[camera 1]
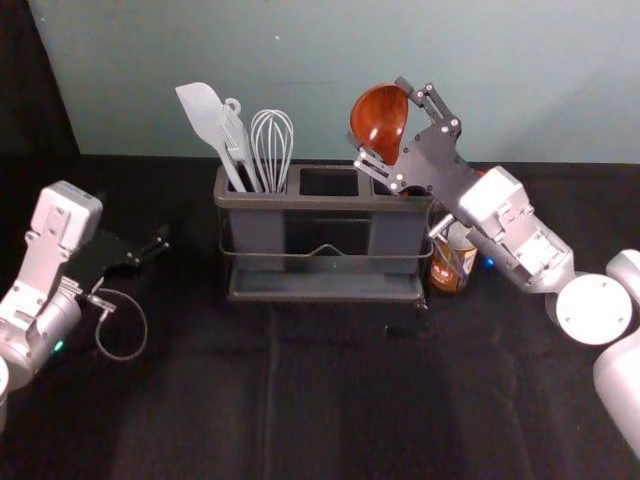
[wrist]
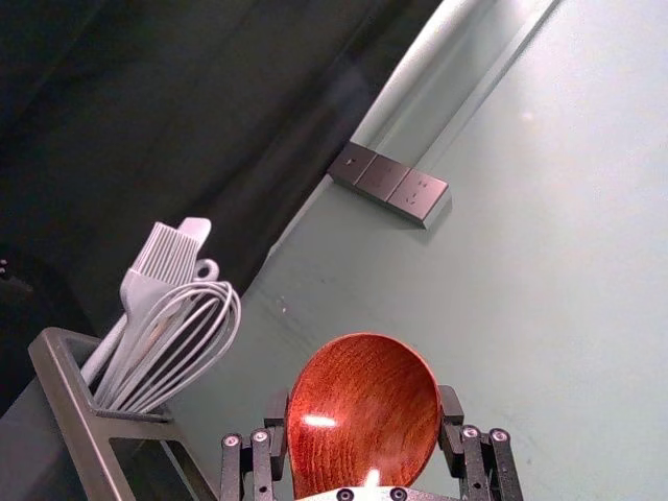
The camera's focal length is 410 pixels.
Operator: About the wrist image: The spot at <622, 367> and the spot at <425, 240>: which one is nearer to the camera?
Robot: The spot at <622, 367>
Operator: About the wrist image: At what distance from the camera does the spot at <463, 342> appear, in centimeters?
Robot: 67.5 cm
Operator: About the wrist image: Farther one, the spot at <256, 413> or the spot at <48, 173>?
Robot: The spot at <256, 413>
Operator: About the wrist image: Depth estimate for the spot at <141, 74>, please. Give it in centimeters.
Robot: 68.1 cm
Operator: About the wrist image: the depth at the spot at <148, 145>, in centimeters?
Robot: 73.1 cm
